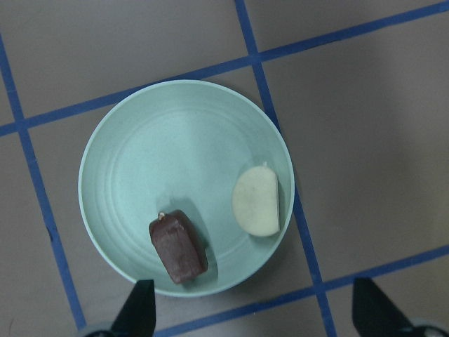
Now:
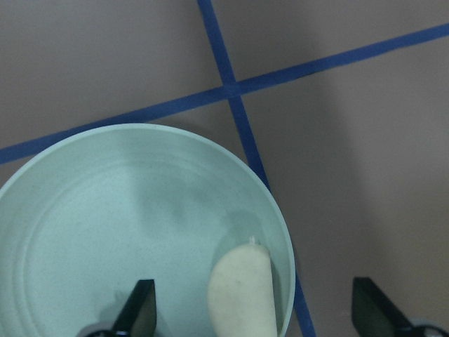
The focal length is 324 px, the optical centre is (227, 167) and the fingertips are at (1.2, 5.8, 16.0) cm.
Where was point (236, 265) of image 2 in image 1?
[252, 177]
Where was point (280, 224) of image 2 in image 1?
[285, 154]
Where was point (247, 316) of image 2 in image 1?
[258, 210]
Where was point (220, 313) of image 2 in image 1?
[240, 208]
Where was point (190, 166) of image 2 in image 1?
[223, 113]
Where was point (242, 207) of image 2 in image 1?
[259, 143]
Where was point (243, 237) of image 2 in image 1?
[259, 163]
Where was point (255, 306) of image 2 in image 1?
[264, 203]
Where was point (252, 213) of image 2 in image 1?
[266, 148]
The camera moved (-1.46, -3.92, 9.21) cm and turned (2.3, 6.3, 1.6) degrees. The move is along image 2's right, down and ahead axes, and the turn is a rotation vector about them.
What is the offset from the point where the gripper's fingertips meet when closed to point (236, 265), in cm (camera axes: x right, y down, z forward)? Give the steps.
In image 1: (252, 177)
Lens distortion: small
With the camera's turn undone = (252, 177) rotated by (-2.3, -6.3, -1.6) degrees = (217, 190)
Shift in y = 190 − 265 = -75 px
Pixels from centre = 190 − 167 = 23 px
Depth = (focal length × move down − pixels from centre × move ahead) ÷ shift = (324 × (-3.92) − 23 × 9.21) ÷ (-75) = (-1270.08 − 211.83) ÷ (-75) = -1481.91 ÷ (-75) = 19.8 cm
Right of the camera = (x − centre x) × depth ÷ focal length = (236 − 227) × 19.8 ÷ 324 = 0.6 cm
Down from the camera = (y − centre y) × depth ÷ focal length = (265 − 167) × 19.8 ÷ 324 = 6.0 cm
From the fingertips = (right, down, depth) − fingertips = (0.6, 6.0, 19.8) − (1.2, 5.8, 16.0) = (-0.6, 0.2, 3.8) cm
If I closed now, would that point be between the fingertips? no
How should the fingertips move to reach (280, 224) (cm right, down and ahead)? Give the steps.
In image 1: (285, 154)
Lens distortion: small
With the camera's turn undone = (285, 154) rotated by (-2.3, -6.3, -1.6) degrees = (249, 166)
Shift in y = 166 − 224 = -58 px
Pixels from centre = 166 − 167 = -1 px
Depth = (focal length × move down − pixels from centre × move ahead) ÷ shift = (324 × (-3.92) − (-1) × 9.21) ÷ (-58) = (-1270.08 − (-9.21)) ÷ (-58) = -1260.87 ÷ (-58) = 21.7 cm
Right of the camera = (x − centre x) × depth ÷ focal length = (280 − 227) × 21.7 ÷ 324 = 3.5 cm
Down from the camera = (y − centre y) × depth ÷ focal length = (224 − 167) × 21.7 ÷ 324 = 3.8 cm
From the fingertips = (right, down, depth) − fingertips = (3.5, 3.8, 21.7) − (1.2, 5.8, 16.0) = (2.3, -2.0, 5.7) cm
If I closed now, would that point be between the fingertips? no
